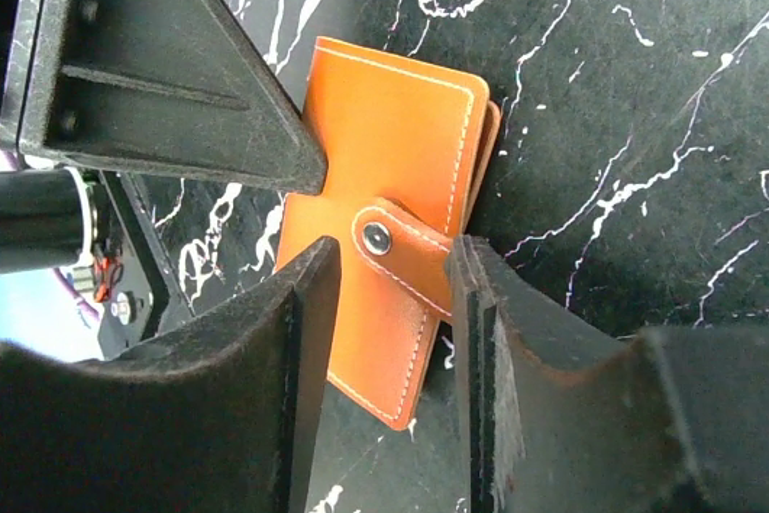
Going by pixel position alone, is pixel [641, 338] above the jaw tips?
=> no
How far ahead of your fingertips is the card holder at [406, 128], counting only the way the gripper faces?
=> 31 millimeters
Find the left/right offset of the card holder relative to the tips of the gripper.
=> right 3 millimeters
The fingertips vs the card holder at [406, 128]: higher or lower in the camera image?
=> lower
